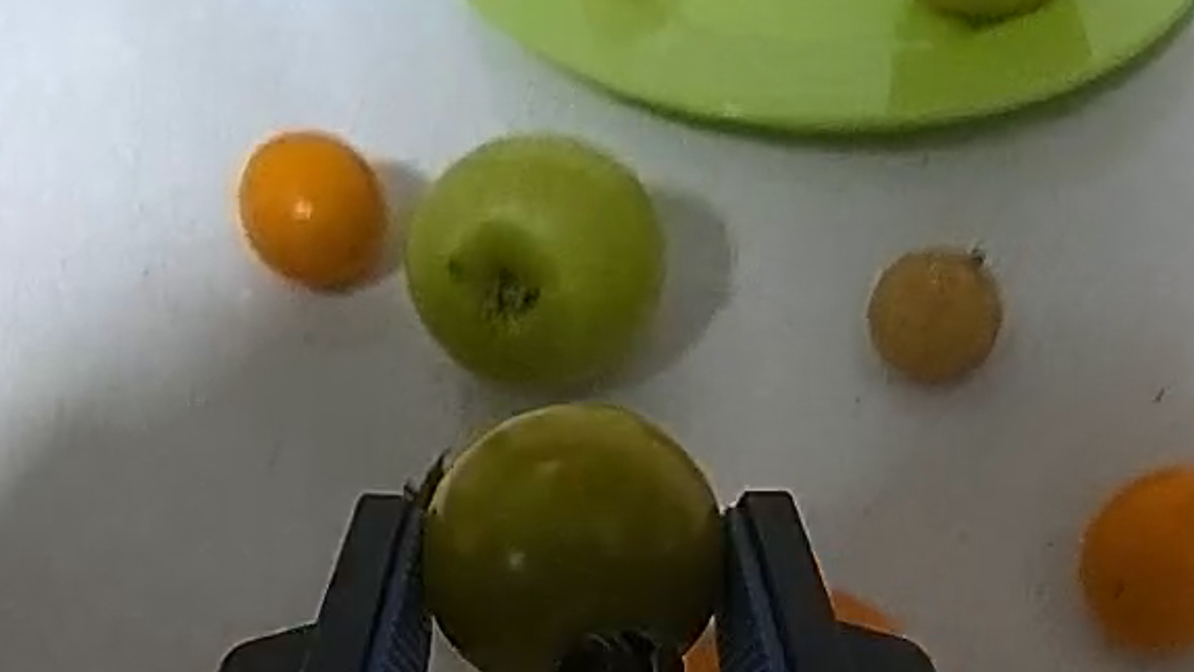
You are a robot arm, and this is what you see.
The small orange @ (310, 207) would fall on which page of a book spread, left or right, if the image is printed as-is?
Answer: left
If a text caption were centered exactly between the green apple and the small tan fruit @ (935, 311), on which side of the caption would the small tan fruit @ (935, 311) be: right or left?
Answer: right
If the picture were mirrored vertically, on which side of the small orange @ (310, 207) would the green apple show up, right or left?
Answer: right
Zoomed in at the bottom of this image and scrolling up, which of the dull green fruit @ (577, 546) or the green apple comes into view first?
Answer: the dull green fruit
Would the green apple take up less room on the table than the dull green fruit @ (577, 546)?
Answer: no
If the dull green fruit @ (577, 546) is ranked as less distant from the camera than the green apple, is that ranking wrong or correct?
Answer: correct
